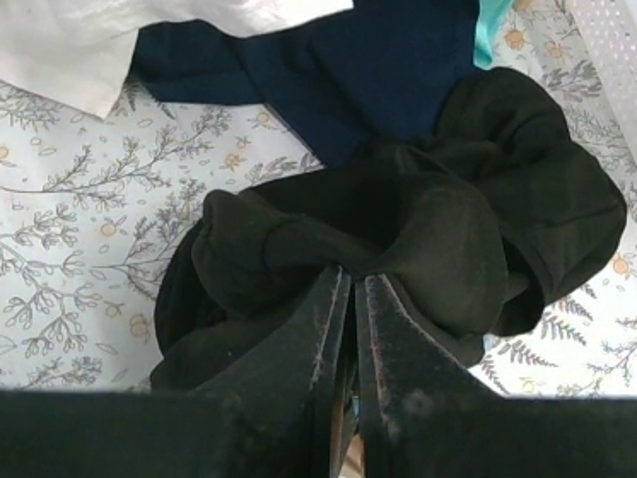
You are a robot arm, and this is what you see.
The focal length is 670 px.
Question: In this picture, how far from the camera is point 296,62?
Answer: 18.7 inches

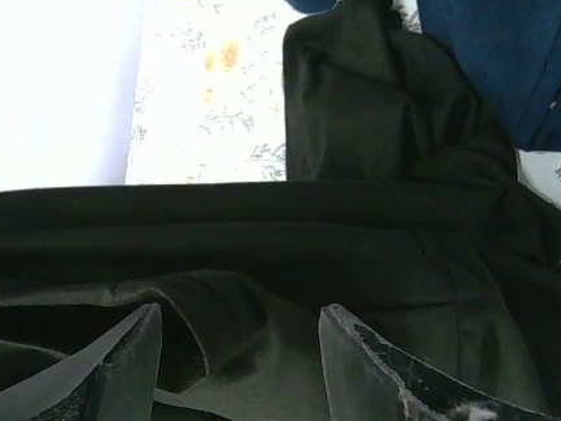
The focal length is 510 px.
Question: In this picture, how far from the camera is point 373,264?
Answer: 8.6 inches

